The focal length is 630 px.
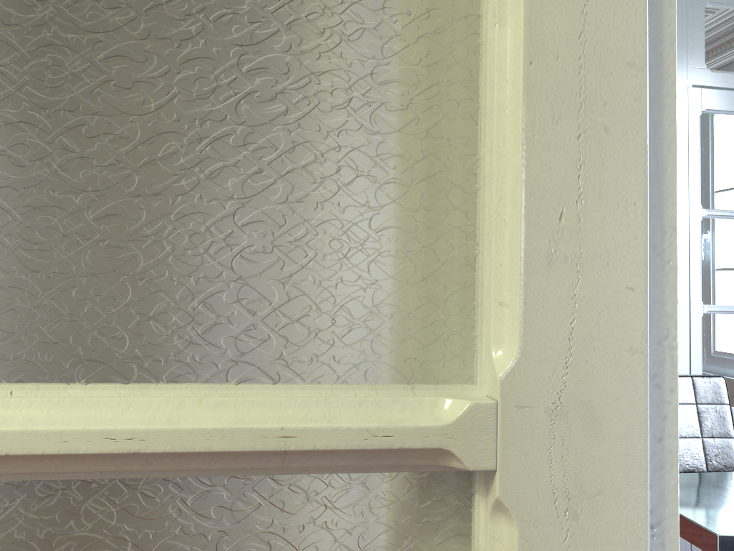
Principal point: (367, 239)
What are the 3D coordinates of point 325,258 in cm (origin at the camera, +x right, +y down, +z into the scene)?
(-2, 1, 30)

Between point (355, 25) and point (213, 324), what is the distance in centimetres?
16

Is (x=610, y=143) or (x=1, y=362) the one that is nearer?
(x=1, y=362)

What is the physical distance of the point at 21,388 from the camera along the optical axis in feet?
0.90

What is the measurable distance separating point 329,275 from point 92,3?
0.54ft

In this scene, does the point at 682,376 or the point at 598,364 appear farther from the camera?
the point at 682,376

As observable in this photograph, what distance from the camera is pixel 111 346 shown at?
11.1 inches

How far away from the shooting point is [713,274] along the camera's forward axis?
286cm

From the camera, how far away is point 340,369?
11.8 inches

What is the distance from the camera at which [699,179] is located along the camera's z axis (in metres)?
2.86

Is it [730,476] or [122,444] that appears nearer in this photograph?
[122,444]

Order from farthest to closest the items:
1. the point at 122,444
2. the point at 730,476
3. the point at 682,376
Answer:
the point at 682,376 → the point at 730,476 → the point at 122,444

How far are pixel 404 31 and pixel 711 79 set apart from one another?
3087mm

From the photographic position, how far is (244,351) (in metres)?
0.29

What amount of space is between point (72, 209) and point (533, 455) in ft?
0.78

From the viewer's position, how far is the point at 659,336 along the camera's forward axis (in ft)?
1.07

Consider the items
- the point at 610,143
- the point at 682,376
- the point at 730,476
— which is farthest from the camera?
the point at 682,376

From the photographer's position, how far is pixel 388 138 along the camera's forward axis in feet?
1.01

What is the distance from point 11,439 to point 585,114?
29 cm

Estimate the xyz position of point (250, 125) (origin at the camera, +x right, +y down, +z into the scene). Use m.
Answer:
(-0.05, -0.05, 0.30)

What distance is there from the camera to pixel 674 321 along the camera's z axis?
1.07 ft

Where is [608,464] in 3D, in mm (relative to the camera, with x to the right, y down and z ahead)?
(115, 107, 302)

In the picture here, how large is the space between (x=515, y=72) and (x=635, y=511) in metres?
0.22
